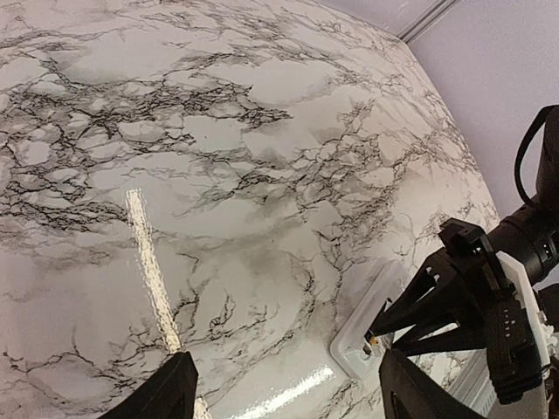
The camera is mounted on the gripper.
pixel [205, 185] depth value:
0.235 m
depth of pixel [338, 231]:
0.291 m
straight-line distance pixel [155, 242] to pixel [338, 231]:
0.174 m
pixel [155, 242] camera distance:
0.198 m
pixel [205, 216] z-depth:
0.225 m
pixel [293, 103] to pixel [383, 269] straight line:
0.212 m
pixel [300, 117] depth (from camera):
0.326 m
